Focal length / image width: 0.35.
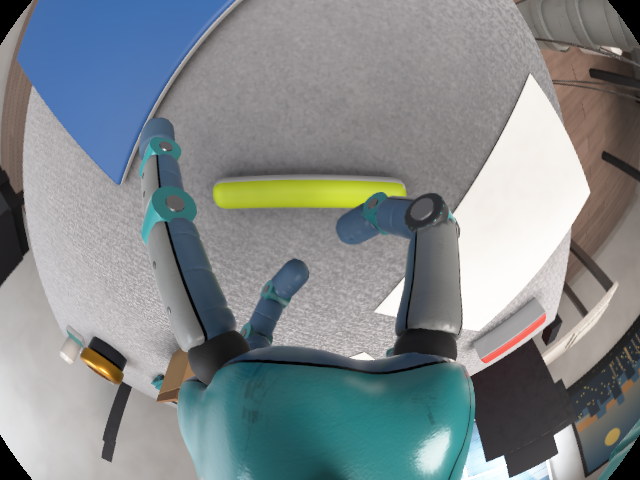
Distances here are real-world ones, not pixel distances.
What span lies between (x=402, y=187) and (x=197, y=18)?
0.728ft

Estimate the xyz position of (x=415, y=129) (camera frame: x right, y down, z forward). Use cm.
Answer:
(8.2, -9.5, 16.6)

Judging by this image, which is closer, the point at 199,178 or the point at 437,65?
the point at 437,65

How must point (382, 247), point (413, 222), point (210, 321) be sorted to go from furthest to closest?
point (382, 247) > point (413, 222) > point (210, 321)

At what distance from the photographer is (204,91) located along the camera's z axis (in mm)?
143

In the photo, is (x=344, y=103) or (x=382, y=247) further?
(x=382, y=247)

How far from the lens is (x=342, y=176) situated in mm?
178

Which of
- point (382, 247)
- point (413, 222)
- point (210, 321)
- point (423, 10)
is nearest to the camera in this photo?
point (210, 321)

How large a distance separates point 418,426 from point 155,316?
0.444 metres

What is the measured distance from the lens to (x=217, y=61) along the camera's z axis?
0.423ft

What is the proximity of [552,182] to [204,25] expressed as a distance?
0.416m

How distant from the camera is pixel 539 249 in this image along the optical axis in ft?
0.800

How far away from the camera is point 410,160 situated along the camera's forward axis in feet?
0.598

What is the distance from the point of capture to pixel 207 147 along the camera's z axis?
17.1cm

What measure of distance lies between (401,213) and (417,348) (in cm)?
4.6

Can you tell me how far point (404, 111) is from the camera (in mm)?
158

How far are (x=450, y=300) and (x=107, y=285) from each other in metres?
0.487

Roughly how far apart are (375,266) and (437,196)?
195mm

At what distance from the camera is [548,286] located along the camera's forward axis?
1.021 feet

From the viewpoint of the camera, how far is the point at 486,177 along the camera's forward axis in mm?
185

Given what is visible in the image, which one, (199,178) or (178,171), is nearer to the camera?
(178,171)

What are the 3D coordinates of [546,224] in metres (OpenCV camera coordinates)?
(0.341, -0.023, 0.217)

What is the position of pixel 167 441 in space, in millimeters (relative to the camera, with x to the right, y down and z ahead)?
(-1392, 1839, 1118)
